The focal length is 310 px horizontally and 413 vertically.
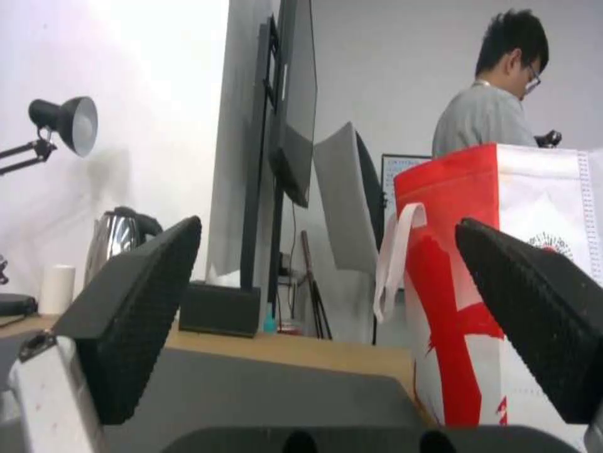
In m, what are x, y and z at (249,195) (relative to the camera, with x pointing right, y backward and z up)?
(-0.197, -1.068, 0.079)

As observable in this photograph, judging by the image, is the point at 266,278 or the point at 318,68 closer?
the point at 266,278

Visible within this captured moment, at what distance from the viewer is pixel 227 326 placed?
0.808 m

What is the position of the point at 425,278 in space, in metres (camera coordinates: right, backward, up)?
(0.150, -0.382, -0.049)

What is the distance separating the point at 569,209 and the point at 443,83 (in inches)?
123.82

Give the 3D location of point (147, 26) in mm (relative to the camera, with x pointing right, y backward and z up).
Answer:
(-521, -999, 494)

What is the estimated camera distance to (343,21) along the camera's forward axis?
10.717ft

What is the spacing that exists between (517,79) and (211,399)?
1327mm

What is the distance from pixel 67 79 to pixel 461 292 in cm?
125.5

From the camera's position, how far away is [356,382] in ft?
1.949

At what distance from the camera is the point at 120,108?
0.988 m

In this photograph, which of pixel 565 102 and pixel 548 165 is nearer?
pixel 548 165

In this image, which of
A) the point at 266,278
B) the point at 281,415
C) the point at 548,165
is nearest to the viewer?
the point at 548,165

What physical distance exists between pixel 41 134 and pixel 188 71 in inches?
16.44

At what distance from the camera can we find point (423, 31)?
3140mm

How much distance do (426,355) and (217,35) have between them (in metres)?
0.937

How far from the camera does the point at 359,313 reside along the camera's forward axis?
3.044 meters

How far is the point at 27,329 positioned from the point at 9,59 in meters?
0.805

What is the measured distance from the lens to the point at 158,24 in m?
0.996

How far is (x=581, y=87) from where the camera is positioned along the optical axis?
2.880m

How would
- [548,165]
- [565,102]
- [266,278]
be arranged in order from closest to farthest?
[548,165] < [266,278] < [565,102]

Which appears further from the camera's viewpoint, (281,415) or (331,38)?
(331,38)

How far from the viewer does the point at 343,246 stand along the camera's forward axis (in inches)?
81.26
